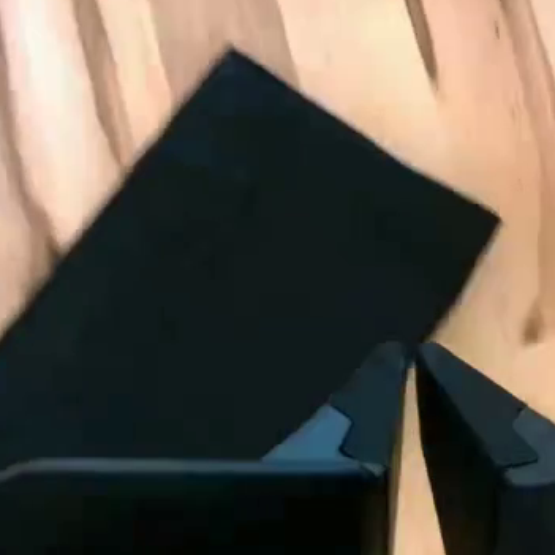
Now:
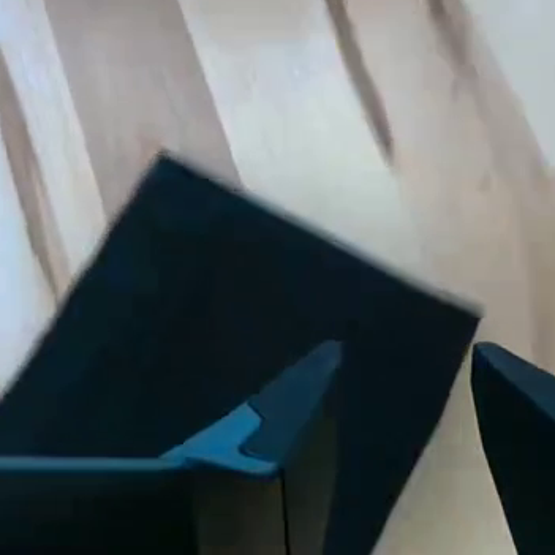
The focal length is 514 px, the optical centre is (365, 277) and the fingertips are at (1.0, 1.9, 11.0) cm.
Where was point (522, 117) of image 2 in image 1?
[550, 64]
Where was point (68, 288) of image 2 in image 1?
[131, 158]
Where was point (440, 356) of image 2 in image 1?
[459, 250]
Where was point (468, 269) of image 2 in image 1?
[491, 183]
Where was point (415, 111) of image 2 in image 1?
[461, 45]
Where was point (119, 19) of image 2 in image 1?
out of view
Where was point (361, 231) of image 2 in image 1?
[401, 141]
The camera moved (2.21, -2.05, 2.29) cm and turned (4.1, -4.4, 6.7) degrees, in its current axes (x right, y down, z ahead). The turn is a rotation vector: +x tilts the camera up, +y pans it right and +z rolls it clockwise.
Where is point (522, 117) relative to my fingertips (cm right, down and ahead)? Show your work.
Match in image 1: (550, 64)
Lens distortion: small
Corrected for the turn = (550, 64) rotated by (-4.1, 4.4, -6.7) degrees = (565, 78)
Shift in x = 565 - 522 = 43 px
Pixels from centre = 565 - 365 = 200 px
Depth = (focal length × move right - pixels from centre × move ahead) / shift = (514 × 2.21 - 200 × 2.29) / 43 = (1135.94 - 458) / 43 = 677.94 / 43 = 15.8 cm
Right of the camera = (x - centre x) × depth / focal length = (522 - 365) × 15.8 / 514 = 4.8 cm
Down from the camera = (y - centre y) × depth / focal length = (117 - 277) × 15.8 / 514 = -4.9 cm
From the fingertips = (right, down, depth) - fingertips = (4.8, -4.9, 15.8) - (1.0, 1.9, 11.0) = (3.8, -6.8, 4.8) cm
Would closing now pinch that exact spot? no
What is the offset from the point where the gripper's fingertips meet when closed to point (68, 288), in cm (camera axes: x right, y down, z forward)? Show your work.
Match in image 1: (131, 158)
Lens distortion: small
Corrected for the turn = (131, 158) rotated by (-4.1, 4.4, -6.7) degrees = (170, 224)
Shift in x = 170 - 68 = 102 px
Pixels from centre = 170 - 365 = -195 px
Depth = (focal length × move right - pixels from centre × move ahead) / shift = (514 × 2.21 - (-195) × 2.29) / 102 = (1135.94 - (-446.55)) / 102 = 1582.49 / 102 = 15.5 cm
Right of the camera = (x - centre x) × depth / focal length = (68 - 365) × 15.5 / 514 = -9.0 cm
Down from the camera = (y - centre y) × depth / focal length = (288 - 277) × 15.5 / 514 = 0.3 cm
From the fingertips = (right, down, depth) - fingertips = (-9.0, 0.3, 15.5) - (1.0, 1.9, 11.0) = (-10.0, -1.6, 4.5) cm
Would closing now pinch that exact spot? no
